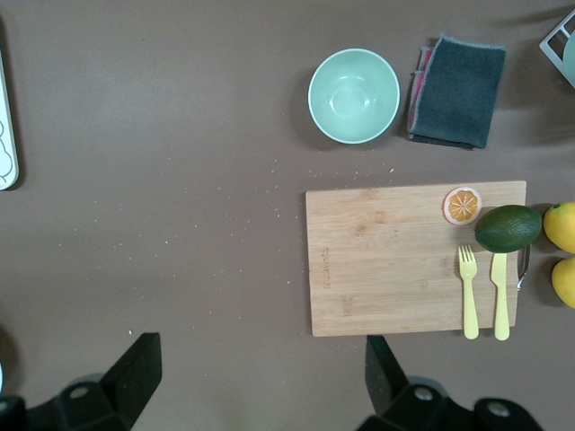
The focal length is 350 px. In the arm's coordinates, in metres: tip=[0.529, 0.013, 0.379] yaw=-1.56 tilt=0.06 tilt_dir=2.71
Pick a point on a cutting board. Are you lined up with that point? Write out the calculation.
Cutting board: at (382, 244)
Going straight down, the gripper lands at: (286, 213)
Offset right in the picture ≈ 0.146 m
Offset up in the picture ≈ -0.047 m
Picture right, in the arm's axes = (cos(yaw), sin(yaw)) = (cos(-1.56), sin(-1.56)) = (0.011, -1.000)
Picture up, in the arm's axes = (-sin(yaw), cos(yaw)) = (1.000, 0.011)
Move = offset right × picture right + offset up × picture up = 0.146 × (0.011, -1.000) + (-0.047) × (1.000, 0.011) = (-0.045, -0.147) m
New position = tip + move = (0.529, 0.013) + (-0.045, -0.147) = (0.484, -0.134) m
Length of the move = √((-0.045)² + (-0.147)²) = 0.154 m
Lined up (within 0.02 m)? 0.154 ≥ 0.02, so no
